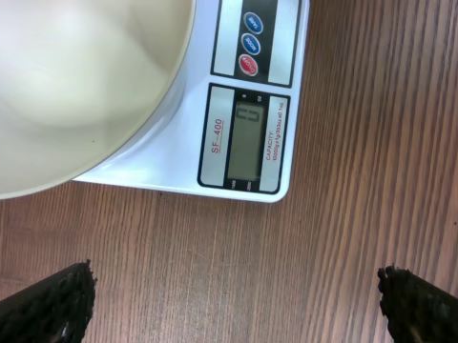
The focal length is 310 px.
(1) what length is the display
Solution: 2.0 inches
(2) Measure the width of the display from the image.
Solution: 0.7 inches
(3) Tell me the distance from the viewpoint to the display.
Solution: 8.1 inches
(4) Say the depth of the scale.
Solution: 7.9 inches
